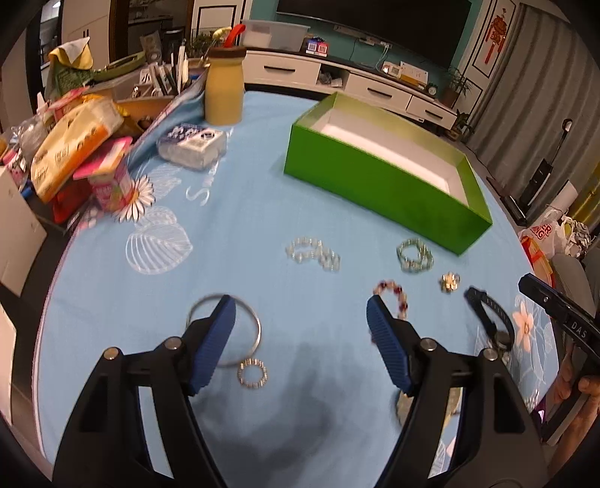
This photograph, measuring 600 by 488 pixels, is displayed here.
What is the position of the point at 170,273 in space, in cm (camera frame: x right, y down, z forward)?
(-11.5, 3.1, 18.0)

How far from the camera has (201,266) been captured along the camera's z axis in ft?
0.63

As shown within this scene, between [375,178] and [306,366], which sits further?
[375,178]

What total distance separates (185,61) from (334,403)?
1.636 feet

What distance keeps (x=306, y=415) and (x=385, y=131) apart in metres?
0.43

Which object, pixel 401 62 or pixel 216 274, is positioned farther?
pixel 401 62

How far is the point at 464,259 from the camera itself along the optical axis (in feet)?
0.88

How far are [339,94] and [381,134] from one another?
108 millimetres

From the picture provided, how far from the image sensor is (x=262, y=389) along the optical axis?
0.14 metres

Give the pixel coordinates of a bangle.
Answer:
[240, 326]

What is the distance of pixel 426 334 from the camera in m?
0.19

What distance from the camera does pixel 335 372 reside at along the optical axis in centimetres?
16.0

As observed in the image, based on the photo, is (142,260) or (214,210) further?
(214,210)

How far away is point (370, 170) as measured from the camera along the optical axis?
238mm

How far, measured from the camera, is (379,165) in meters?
0.23

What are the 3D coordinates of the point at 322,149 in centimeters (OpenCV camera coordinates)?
(2.5, -9.8, 24.3)

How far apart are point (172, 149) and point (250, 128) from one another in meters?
0.15

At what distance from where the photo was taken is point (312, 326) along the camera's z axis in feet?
0.59
